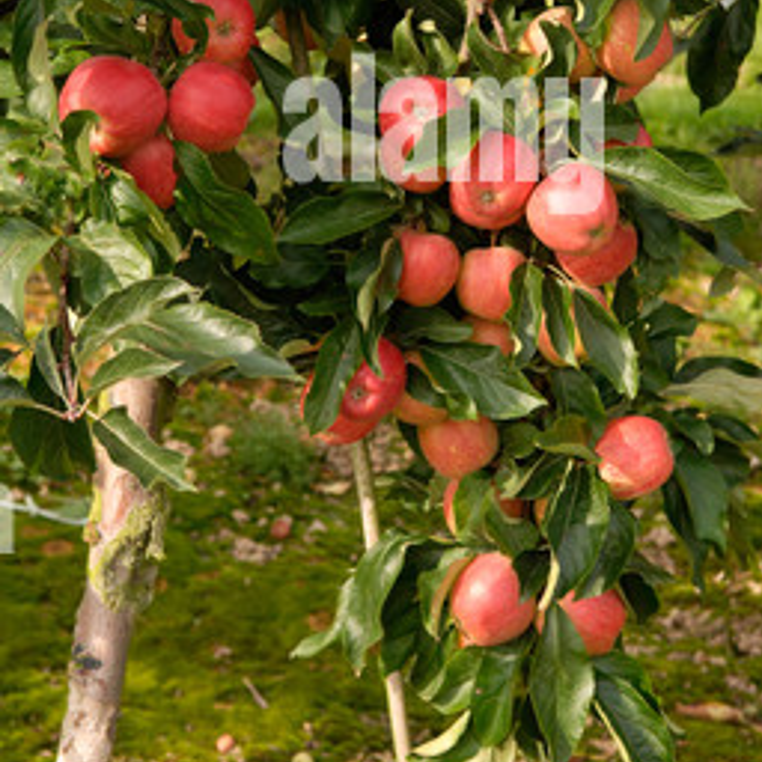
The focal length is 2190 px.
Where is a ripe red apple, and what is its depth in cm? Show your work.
Position in the image: (114, 102)
Edges: (78, 66), (153, 135)
Span in pixels = √((153 − 78)² + (135 − 66)²) = 102 px
True span ≈ 6.8 cm
Depth = focal length × true span ÷ span in pixels = 2190 × 6.8 ÷ 102 = 146.0 cm
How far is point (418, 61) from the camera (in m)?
1.58
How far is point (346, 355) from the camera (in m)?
1.57
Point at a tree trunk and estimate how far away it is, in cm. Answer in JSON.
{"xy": [108, 608], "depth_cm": 183.5}
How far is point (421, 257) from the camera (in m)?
1.57
